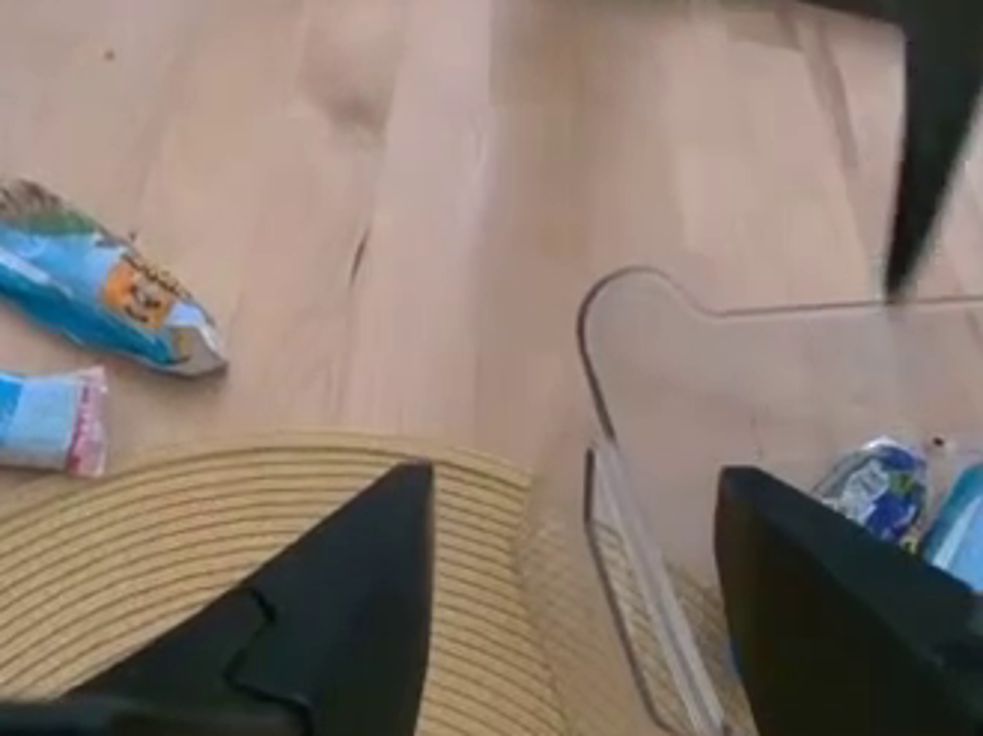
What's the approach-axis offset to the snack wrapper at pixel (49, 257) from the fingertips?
roughly 228 millimeters
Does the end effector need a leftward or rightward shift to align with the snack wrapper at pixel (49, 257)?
left
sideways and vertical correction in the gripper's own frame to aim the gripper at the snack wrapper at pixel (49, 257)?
left 162 millimeters and down 28 millimeters
